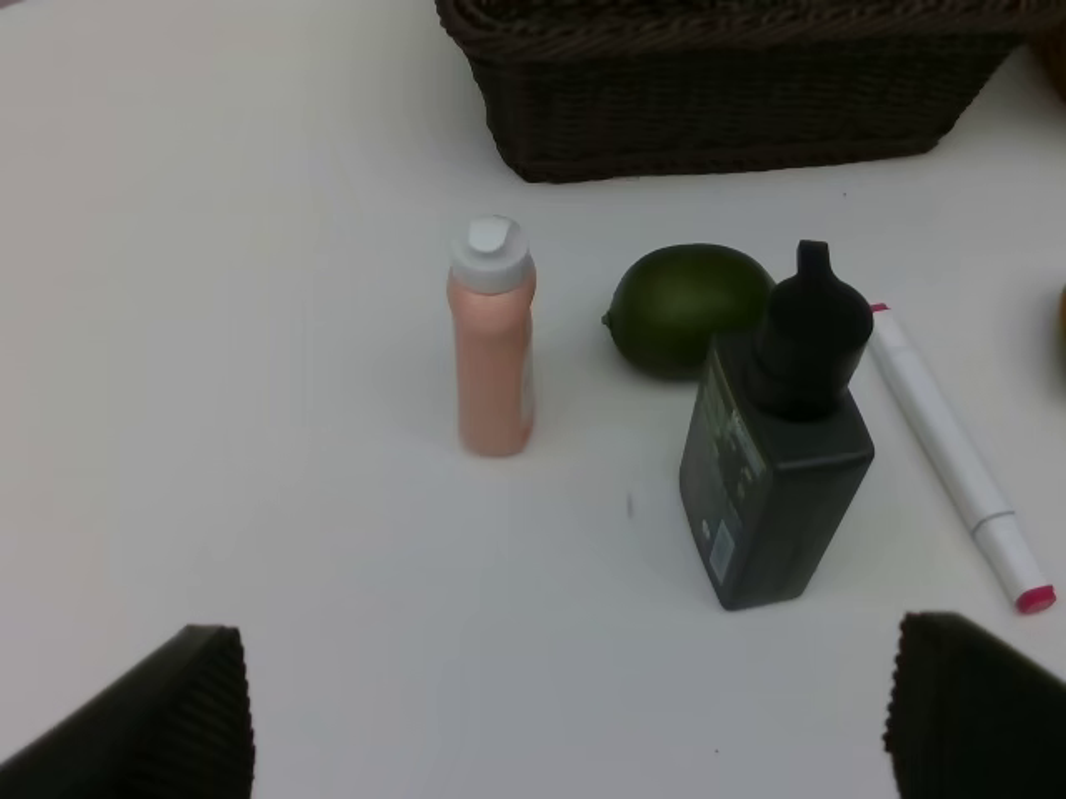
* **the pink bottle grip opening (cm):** 2.8
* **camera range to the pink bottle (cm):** 38.1
